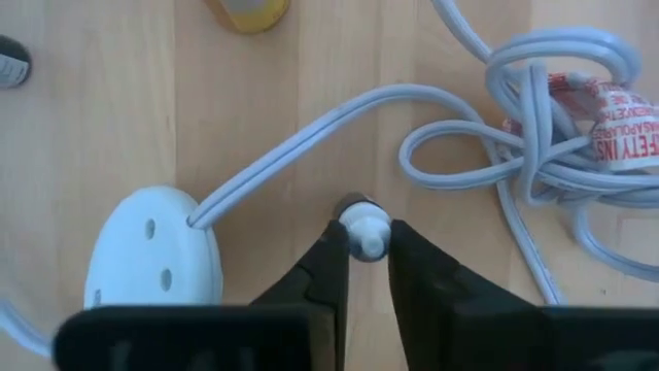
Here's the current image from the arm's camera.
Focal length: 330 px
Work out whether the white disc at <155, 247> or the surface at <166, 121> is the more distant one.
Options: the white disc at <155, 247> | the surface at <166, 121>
the surface at <166, 121>
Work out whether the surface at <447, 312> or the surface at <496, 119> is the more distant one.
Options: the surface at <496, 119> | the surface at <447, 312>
the surface at <496, 119>
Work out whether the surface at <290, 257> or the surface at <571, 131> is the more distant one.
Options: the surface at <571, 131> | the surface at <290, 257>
the surface at <290, 257>
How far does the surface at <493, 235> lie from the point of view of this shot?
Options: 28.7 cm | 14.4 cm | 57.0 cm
14.4 cm
